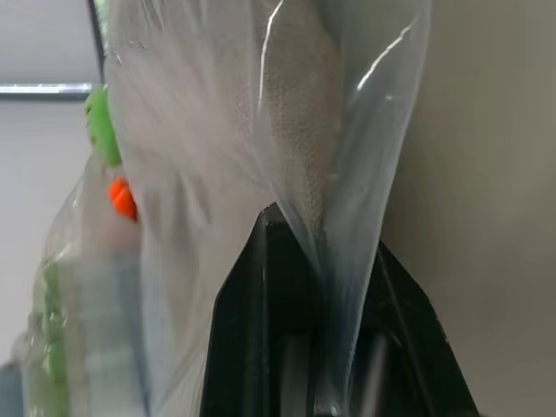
**how far away is the spot at x=386, y=281 from the camera in this shot
[1] 34 mm [2] 16 mm [3] 70 mm**
3

**Judging from the image, how far is the spot at x=386, y=281 from the spot at x=372, y=340? [mm]**
10 mm.

**Tell me how far into the scene the spot at x=303, y=210 sits, measured from the camera.
[1] 75 mm [2] 108 mm [3] 155 mm**
1

**Please compute the straight-line distance between the spot at x=303, y=210 and the spot at x=348, y=377.
[1] 167 mm [2] 92 mm [3] 51 mm [4] 28 mm**
4

**i need the depth for the spot at x=348, y=377
[1] 108 mm [2] 70 mm**
2

**How far does the spot at x=296, y=285 sit from the spot at x=420, y=335? [mm]**
19 mm.

